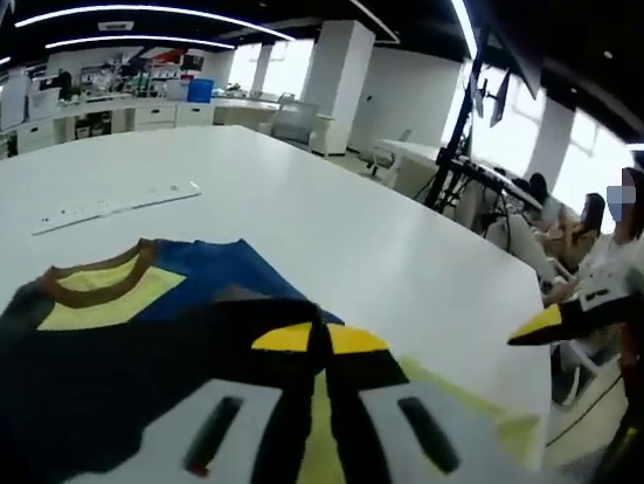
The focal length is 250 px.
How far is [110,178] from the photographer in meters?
0.317

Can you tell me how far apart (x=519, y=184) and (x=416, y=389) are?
2.911ft

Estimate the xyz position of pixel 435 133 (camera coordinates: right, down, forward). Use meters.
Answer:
(2.044, -1.891, 3.761)

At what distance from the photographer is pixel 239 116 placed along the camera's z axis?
2.313 meters

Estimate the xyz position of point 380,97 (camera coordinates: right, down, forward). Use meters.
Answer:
(1.145, -2.747, 4.054)

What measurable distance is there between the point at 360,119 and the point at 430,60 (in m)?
1.914

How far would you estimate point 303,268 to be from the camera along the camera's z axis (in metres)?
0.268

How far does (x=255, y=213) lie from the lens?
1.122 ft

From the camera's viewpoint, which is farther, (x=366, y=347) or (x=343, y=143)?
(x=343, y=143)

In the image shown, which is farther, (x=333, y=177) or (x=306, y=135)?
(x=306, y=135)

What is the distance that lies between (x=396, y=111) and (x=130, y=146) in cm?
456.1

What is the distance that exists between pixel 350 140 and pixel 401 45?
2331 millimetres

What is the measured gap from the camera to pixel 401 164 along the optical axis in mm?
2210

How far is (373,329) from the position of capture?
21.6cm

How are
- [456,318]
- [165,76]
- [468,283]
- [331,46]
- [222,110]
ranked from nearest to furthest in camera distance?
[456,318], [468,283], [222,110], [331,46], [165,76]

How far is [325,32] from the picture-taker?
3.056 m

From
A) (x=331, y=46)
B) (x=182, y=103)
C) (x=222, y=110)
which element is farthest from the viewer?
(x=331, y=46)

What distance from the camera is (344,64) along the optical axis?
3.143m

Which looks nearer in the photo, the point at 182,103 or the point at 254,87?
the point at 182,103

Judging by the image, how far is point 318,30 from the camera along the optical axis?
3553mm

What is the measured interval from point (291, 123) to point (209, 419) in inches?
109.80

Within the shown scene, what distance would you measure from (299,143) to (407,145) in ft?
3.697

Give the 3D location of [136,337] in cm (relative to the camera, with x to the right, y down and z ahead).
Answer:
(-13.4, 7.3, 13.2)
